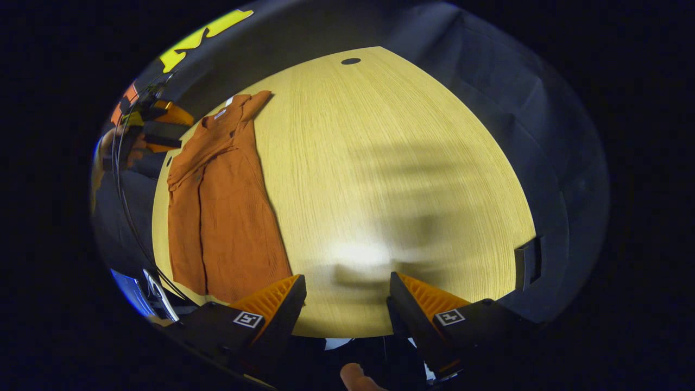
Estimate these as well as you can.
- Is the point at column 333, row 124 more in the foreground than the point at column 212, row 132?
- Yes.
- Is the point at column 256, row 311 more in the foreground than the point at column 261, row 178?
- Yes.
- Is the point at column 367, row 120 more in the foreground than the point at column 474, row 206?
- No.
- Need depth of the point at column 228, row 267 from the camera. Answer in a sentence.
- It's about 22.0 cm away.
